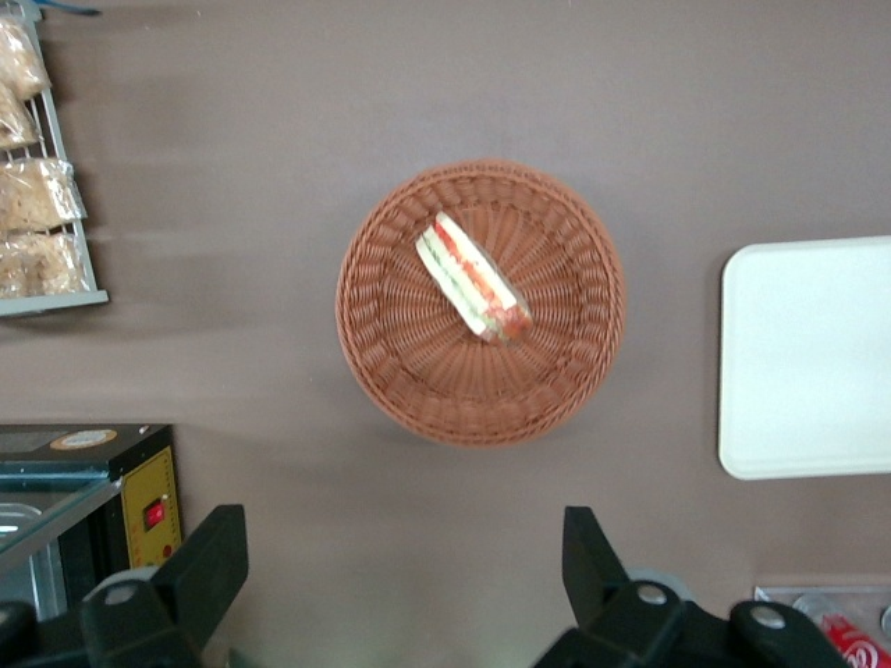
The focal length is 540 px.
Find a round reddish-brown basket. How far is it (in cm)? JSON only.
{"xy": [377, 320], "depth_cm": 59.2}
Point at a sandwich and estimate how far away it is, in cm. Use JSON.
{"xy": [474, 276], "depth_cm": 49.7}
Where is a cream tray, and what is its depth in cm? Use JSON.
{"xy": [808, 355], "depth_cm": 59.8}
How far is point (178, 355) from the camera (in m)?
0.621
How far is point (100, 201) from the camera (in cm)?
59.4
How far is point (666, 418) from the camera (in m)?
0.617
